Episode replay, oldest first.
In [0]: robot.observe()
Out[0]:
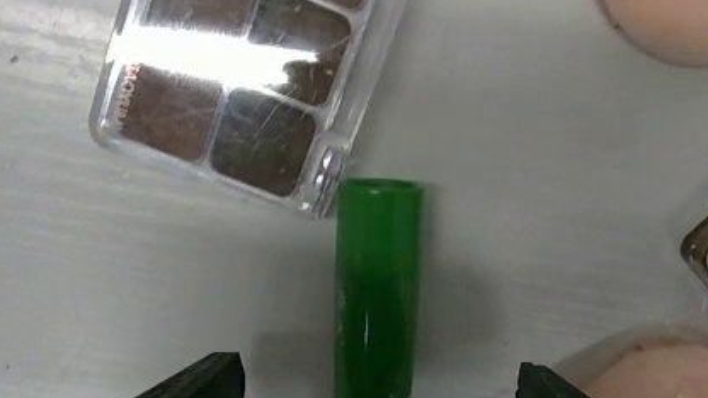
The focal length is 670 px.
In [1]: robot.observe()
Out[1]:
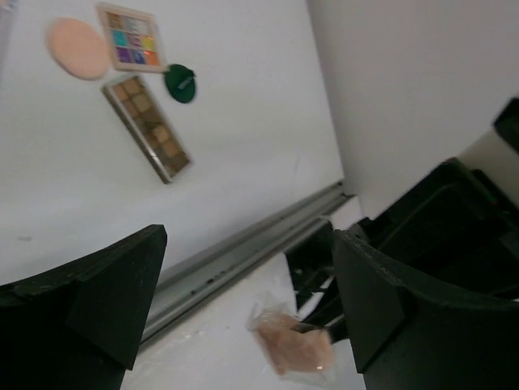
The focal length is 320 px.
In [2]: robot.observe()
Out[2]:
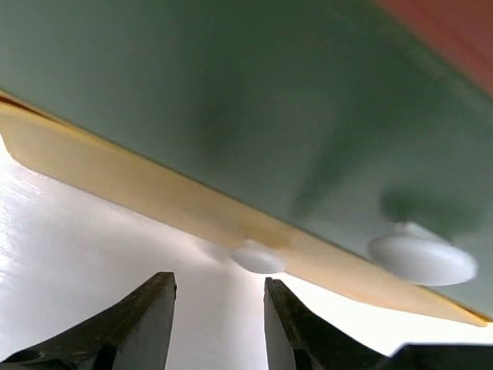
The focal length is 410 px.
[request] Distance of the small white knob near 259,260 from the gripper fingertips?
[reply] 2 cm
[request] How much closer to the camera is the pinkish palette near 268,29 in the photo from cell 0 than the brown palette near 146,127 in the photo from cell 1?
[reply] 23 cm
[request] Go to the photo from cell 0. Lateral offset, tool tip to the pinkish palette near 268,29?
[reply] left 2 cm
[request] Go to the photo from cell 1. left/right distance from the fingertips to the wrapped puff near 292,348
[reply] right 2 cm
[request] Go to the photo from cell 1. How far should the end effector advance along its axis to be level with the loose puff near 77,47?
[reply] 24 cm
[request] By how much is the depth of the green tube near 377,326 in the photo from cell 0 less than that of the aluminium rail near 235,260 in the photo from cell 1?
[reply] 34 cm
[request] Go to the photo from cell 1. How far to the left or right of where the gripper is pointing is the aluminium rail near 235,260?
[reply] left 3 cm
